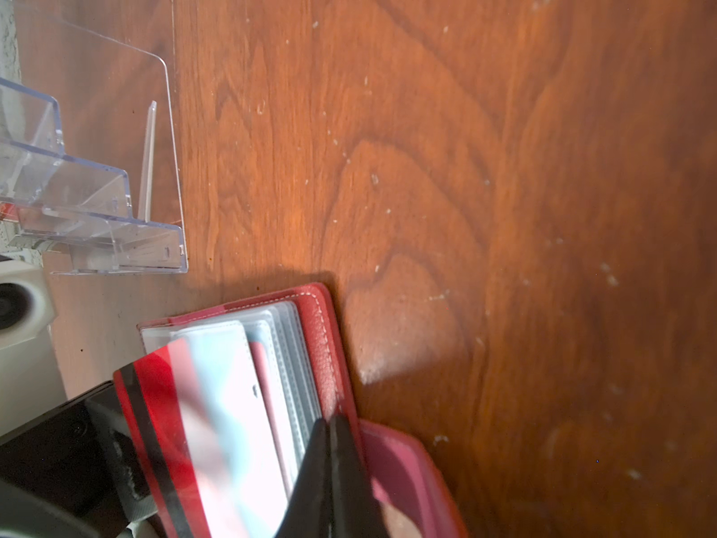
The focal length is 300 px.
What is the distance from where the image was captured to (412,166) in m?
0.078

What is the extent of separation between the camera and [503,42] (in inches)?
2.51

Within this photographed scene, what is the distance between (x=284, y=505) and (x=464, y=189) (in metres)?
0.104

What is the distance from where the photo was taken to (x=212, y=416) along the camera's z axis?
111 mm

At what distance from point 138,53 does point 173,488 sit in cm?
21.5

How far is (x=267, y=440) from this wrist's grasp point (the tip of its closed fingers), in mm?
20

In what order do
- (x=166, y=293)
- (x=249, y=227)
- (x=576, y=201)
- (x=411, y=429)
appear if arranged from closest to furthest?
1. (x=576, y=201)
2. (x=411, y=429)
3. (x=249, y=227)
4. (x=166, y=293)

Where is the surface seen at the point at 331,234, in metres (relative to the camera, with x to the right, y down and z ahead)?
(-0.009, -0.010, 0.095)

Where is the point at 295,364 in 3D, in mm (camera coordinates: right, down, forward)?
(-20, 27, 91)

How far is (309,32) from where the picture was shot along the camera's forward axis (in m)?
0.091

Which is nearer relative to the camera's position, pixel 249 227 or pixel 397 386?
pixel 397 386

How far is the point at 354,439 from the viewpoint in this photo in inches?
3.52

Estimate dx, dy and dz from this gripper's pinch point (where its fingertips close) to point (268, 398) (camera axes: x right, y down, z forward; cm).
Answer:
(-1.9, -0.9, 0.1)

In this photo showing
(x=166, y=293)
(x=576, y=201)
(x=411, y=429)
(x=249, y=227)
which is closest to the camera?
(x=576, y=201)

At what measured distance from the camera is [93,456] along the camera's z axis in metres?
0.137

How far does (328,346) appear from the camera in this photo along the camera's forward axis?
0.092 m

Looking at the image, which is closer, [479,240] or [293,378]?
[479,240]

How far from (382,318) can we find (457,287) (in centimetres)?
2.3

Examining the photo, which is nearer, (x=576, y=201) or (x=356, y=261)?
(x=576, y=201)

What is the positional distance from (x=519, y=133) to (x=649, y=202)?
0.024m

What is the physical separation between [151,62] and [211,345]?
0.153 m

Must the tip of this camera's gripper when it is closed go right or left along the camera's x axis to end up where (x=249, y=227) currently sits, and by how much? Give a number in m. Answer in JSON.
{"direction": "left", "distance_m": 0.034}

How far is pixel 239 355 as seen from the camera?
0.324ft

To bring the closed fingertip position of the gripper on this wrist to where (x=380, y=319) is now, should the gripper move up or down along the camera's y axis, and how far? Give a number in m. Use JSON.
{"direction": "up", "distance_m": 0.035}

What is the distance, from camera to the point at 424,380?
8.2 cm

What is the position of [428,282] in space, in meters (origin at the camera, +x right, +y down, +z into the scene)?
(0.017, 0.003, 0.079)

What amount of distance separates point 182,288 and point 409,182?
0.462 ft
